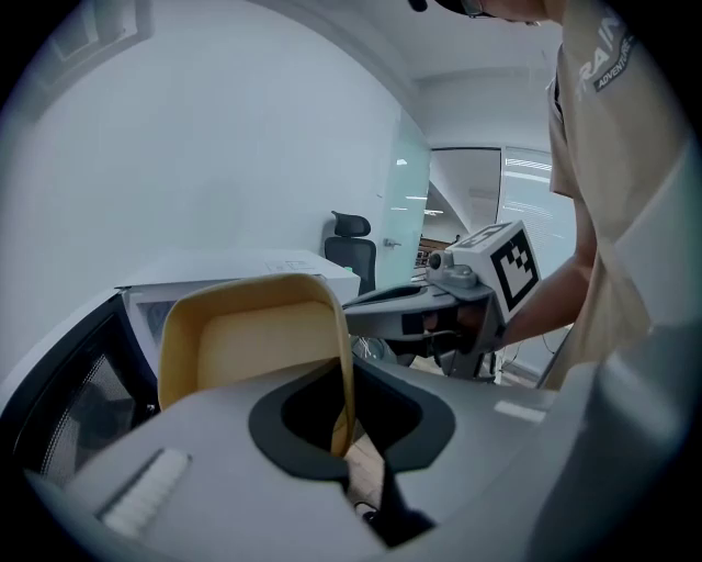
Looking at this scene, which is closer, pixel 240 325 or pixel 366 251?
pixel 240 325

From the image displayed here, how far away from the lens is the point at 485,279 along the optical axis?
0.421ft

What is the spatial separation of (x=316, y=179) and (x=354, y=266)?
606 millimetres

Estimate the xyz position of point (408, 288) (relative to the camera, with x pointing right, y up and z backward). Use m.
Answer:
(0.065, -0.010, -0.175)

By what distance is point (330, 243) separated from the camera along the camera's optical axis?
0.93 m

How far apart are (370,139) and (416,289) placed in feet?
4.74

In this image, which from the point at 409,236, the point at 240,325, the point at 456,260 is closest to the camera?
the point at 240,325

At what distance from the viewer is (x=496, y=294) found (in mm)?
122

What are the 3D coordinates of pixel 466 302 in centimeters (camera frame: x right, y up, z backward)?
(10.3, -2.1, -12.7)

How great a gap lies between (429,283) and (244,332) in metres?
0.19

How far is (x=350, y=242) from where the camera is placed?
3.544 feet

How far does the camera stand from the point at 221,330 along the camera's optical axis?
0.433 ft

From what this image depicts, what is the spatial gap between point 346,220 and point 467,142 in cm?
202.6

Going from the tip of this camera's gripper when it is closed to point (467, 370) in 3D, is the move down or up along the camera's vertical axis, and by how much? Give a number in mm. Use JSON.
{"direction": "down", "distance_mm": 48}

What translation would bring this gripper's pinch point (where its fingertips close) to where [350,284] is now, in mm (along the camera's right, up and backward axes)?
(-6, 41, -220)

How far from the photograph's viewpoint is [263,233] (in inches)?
31.42

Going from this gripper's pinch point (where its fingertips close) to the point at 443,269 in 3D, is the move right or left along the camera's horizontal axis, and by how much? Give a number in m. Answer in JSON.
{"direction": "right", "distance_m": 0.091}

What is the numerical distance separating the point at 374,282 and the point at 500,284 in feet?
3.76

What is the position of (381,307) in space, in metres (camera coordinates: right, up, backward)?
(0.026, -0.025, -0.136)

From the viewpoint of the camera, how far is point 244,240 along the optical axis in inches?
28.92

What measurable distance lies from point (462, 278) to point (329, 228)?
1028 millimetres

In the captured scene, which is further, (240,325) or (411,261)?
(411,261)

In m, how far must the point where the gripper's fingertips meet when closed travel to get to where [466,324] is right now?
0.11

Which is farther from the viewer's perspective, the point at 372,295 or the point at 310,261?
the point at 310,261

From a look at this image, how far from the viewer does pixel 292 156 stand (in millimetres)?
766

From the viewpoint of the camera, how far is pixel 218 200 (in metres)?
0.59

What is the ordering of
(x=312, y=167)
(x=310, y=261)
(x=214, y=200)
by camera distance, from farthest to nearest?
(x=312, y=167)
(x=214, y=200)
(x=310, y=261)
